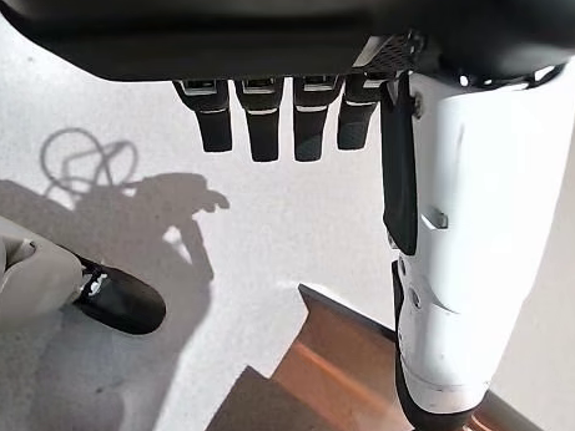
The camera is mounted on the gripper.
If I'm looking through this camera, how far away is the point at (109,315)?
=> 48 centimeters
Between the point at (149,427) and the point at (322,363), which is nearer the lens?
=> The point at (149,427)
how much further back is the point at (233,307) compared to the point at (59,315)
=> 8 centimeters
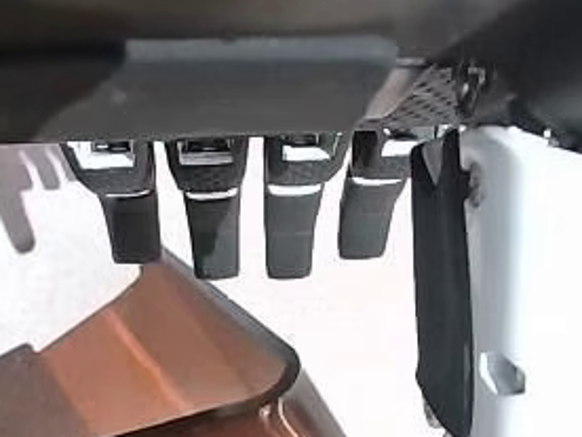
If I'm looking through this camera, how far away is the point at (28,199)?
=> 59 centimeters
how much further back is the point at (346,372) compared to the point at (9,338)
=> 21 centimeters
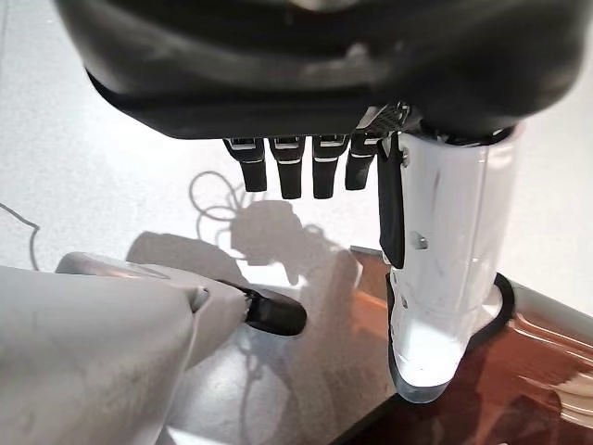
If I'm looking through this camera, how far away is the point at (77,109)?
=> 48 centimeters
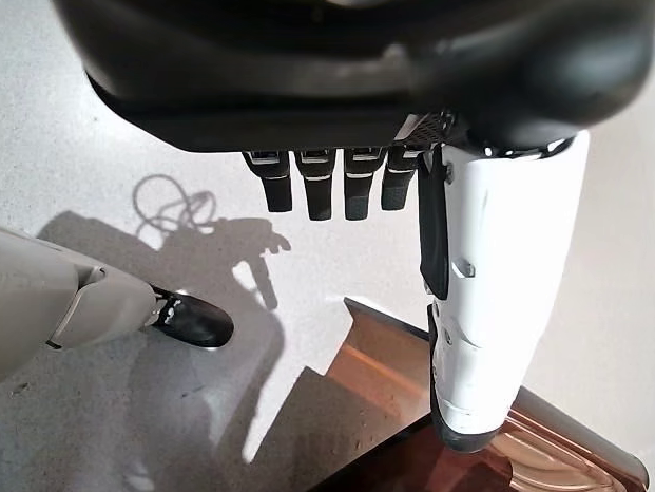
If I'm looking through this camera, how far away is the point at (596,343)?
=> 85 centimeters
